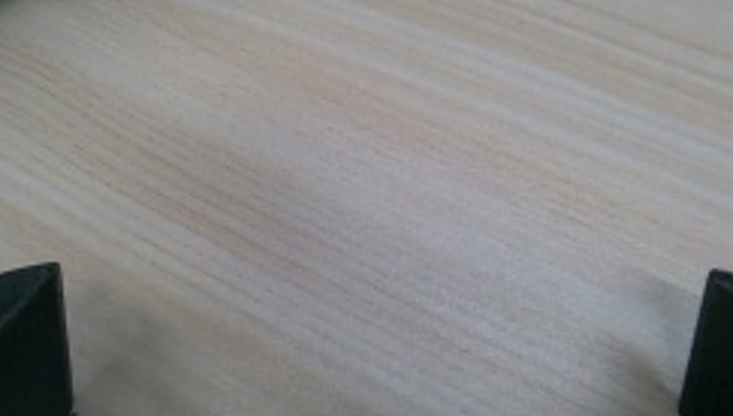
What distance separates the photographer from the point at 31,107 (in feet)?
0.427

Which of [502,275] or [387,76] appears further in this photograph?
[387,76]

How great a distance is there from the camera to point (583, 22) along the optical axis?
146 millimetres

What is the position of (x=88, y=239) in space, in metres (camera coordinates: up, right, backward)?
(-0.006, -0.051, -0.117)

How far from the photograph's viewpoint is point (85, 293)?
112 millimetres

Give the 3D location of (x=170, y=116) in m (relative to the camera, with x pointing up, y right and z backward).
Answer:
(0.019, -0.040, -0.130)

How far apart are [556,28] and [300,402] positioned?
0.095m

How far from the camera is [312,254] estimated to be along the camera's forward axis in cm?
11.7

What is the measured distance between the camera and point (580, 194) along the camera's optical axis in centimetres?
12.5

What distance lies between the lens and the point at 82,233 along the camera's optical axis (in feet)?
0.384

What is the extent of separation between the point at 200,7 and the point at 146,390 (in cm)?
8.5

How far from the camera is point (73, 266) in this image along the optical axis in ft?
0.374

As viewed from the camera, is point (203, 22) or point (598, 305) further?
point (203, 22)

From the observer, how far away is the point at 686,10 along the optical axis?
0.487 feet

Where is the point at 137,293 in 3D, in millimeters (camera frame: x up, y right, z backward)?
(-15, -40, -112)

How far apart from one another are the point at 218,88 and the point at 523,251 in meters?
0.068

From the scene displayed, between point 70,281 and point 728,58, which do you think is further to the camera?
point 728,58

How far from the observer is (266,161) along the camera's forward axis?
0.413ft

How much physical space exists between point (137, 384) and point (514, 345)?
6.3 cm

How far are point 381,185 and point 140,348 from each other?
0.052 m

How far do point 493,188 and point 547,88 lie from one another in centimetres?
2.7
